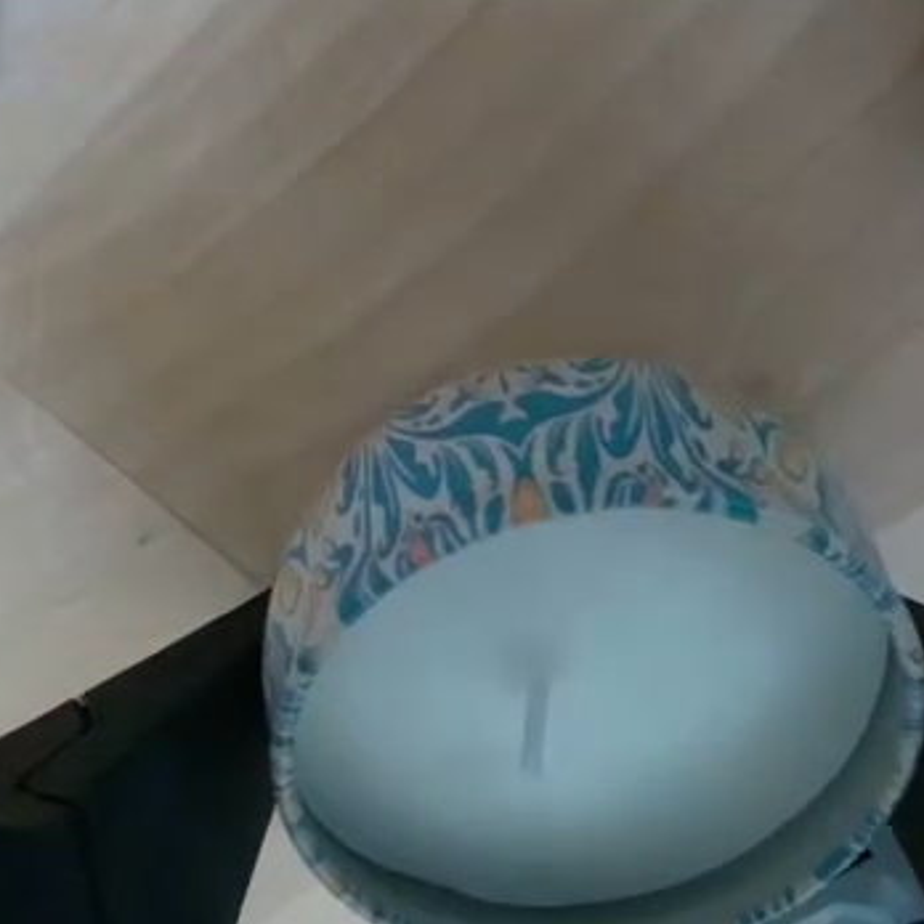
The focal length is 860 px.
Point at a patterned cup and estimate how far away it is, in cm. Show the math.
Position in the image: (540, 442)
Opposite edges: (266, 647), (916, 641)
Size in the image = √((916 - 266)² + (647 - 641)²) = 650 px
Actual size ≈ 5.9 cm
Depth = focal length × actual size / size in the image = 860 × 5.9 / 650 = 7.8 cm
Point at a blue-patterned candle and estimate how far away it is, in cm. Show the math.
Position in the image: (601, 689)
Opposite edges: (269, 643), (917, 643)
Size in the image = 917 - 269 = 648 px
Actual size ≈ 5.9 cm
Depth = focal length × actual size / size in the image = 860 × 5.9 / 648 = 7.8 cm
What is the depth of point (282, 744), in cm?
7.7
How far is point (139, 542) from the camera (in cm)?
9.6
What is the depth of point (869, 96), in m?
0.078
